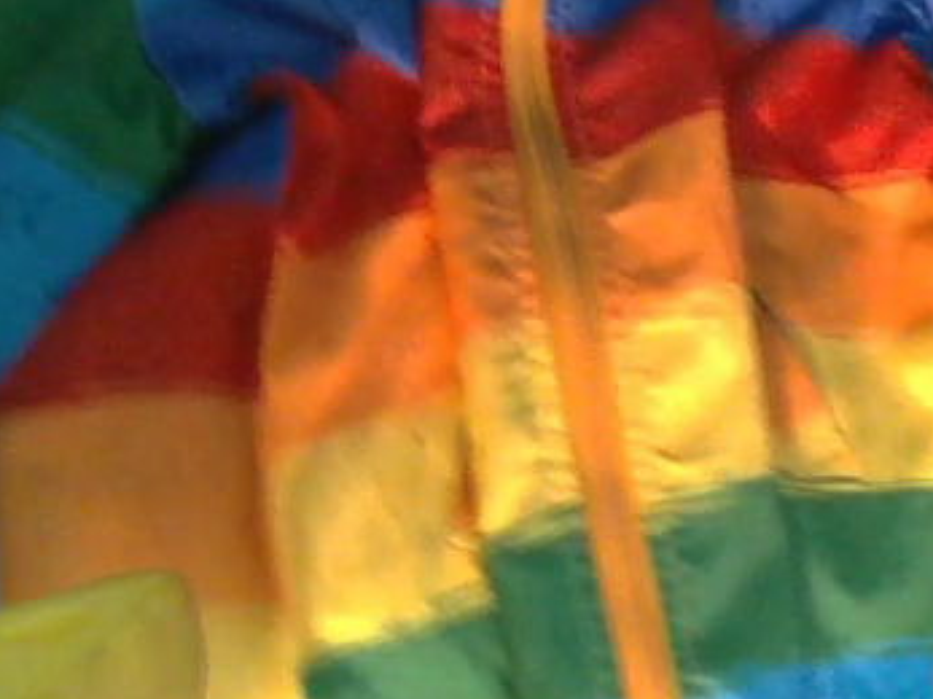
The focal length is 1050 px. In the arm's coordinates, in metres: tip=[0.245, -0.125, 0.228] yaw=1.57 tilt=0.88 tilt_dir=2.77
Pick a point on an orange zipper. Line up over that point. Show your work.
Orange zipper: at (568, 310)
Spot straight below the gripper: (257, 619)
Offset right in the image ≈ 0.082 m
Offset up in the image ≈ 0.090 m
Image right, in the arm's axes = (cos(yaw), sin(yaw)) = (cos(1.57), sin(1.57)) = (0.001, 1.000)
Image up, in the arm's axes = (-sin(yaw), cos(yaw)) = (-1.000, 0.001)
Move = offset right · image right + offset up · image up = 0.082 · (0.001, 1.000) + 0.090 · (-1.000, 0.001) = (-0.090, 0.082) m
Goal = tip + move = (0.245, -0.125) + (-0.090, 0.082) = (0.155, -0.043) m
Length of the move = √((-0.090)² + 0.082²) = 0.122 m
Lined up before moving (within 0.02 m)? 0.122 ≥ 0.02, so no
